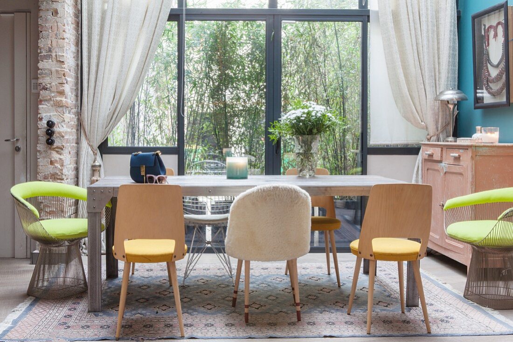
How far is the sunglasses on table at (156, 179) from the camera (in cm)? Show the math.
Edge pixels: (146, 179), (166, 179)
Real size ≈ 13.4 cm
Size in the image = 166 - 146 = 20 px
Focal length ≈ 520 px
Depth = focal length · real size / size in the image = 520 · 13.4 / 20 = 348.4 cm
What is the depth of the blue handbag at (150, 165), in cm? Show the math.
Edge pixels: (129, 167), (165, 167)
Real size ≈ 23.3 cm
Size in the image = 165 - 129 = 36 px
Depth = focal length · real size / size in the image = 520 · 23.3 / 36 = 336.6 cm
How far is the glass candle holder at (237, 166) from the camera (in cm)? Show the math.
Edge pixels: (237, 156), (237, 179)
Real size ≈ 16.1 cm
Size in the image = 179 - 156 = 23 px
Depth = focal length · real size / size in the image = 520 · 16.1 / 23 = 364.0 cm
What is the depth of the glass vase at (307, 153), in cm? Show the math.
Edge pixels: (307, 135), (307, 177)
Real size ≈ 31.0 cm
Size in the image = 177 - 135 = 42 px
Depth = focal length · real size / size in the image = 520 · 31.0 / 42 = 383.8 cm
